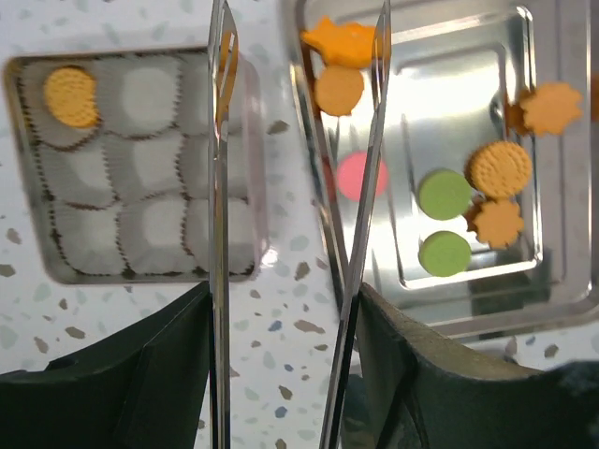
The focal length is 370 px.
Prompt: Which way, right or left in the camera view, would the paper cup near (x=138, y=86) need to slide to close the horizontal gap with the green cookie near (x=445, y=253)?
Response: right

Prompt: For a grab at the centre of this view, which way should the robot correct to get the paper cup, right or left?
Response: left

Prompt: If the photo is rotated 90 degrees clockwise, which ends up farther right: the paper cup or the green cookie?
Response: the paper cup

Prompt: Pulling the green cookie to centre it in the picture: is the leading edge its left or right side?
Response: left

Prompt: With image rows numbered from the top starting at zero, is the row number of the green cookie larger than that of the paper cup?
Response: yes

